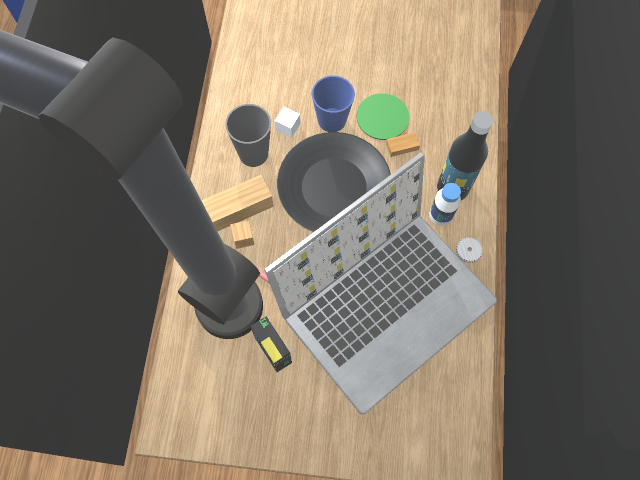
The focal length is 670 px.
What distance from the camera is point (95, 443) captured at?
1558 millimetres

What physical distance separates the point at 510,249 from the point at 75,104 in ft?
5.341

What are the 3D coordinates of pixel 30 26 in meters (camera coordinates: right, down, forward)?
(-0.454, -0.335, 1.048)

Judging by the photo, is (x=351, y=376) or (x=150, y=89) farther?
(x=351, y=376)

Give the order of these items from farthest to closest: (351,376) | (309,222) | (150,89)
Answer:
1. (309,222)
2. (351,376)
3. (150,89)

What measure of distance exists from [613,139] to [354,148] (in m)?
0.506

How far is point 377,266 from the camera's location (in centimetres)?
114.9

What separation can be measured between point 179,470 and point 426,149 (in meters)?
1.127

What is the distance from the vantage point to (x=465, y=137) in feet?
3.444

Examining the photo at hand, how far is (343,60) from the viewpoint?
4.314 feet

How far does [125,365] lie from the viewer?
5.653ft

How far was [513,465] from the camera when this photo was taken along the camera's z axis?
1.715 metres

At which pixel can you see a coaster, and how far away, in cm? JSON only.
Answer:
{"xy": [382, 116], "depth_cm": 126.5}

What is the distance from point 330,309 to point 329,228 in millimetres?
190

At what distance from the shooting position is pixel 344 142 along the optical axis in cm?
123.1

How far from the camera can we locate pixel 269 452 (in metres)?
1.049

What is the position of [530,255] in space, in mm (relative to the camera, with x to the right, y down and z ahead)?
(557, 41, 1766)

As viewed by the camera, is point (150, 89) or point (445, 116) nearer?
point (150, 89)
